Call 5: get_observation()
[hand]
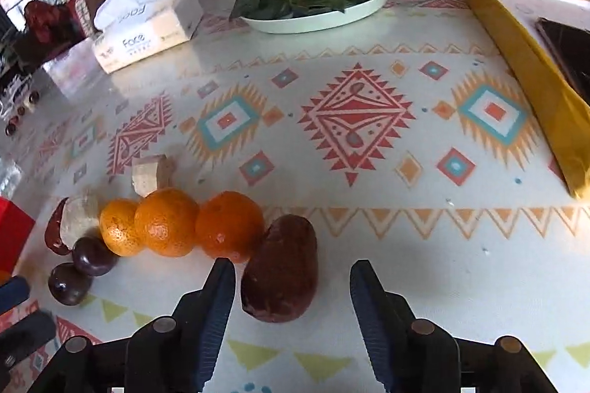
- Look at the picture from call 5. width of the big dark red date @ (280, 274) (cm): 2.8
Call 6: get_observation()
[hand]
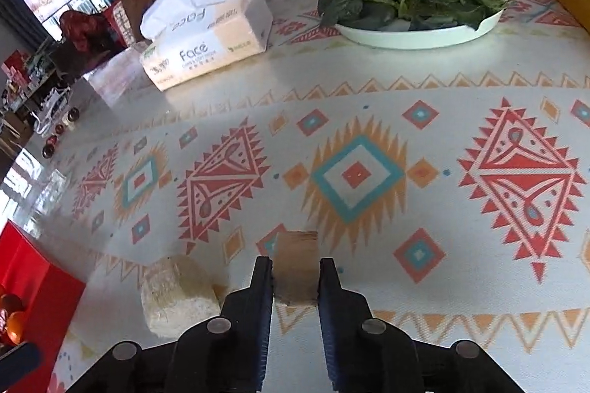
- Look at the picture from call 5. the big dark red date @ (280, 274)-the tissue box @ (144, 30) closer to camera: big dark red date
